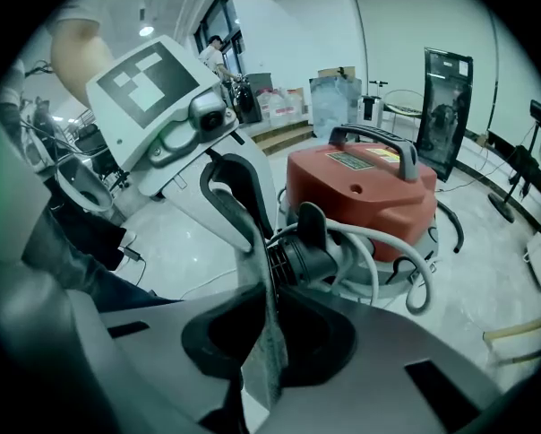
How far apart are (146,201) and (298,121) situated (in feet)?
8.444

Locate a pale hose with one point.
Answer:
[423, 272]

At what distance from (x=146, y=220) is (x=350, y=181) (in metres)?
1.611

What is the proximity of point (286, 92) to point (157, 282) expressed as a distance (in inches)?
110.36

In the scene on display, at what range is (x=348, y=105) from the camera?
117.8 centimetres

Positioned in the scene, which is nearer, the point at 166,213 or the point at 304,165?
the point at 304,165

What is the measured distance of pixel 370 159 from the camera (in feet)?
0.496

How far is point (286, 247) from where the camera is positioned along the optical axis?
5.08 inches

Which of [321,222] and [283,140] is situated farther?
[283,140]

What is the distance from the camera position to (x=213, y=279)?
1.831 feet

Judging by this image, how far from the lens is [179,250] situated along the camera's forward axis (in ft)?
2.343

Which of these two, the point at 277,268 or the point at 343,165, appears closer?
the point at 277,268

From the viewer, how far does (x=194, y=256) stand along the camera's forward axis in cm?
67.0

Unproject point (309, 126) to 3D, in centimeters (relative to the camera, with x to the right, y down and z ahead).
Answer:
(65.6, -152.9, 199.6)

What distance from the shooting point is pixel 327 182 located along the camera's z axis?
4.80 inches

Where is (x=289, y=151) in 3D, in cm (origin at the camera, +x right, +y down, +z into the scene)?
(22.1, -75.3, 146.7)

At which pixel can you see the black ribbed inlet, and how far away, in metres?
[305,256], 0.119 metres

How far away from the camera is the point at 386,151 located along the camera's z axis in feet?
0.578

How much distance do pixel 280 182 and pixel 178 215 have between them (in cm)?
86.7
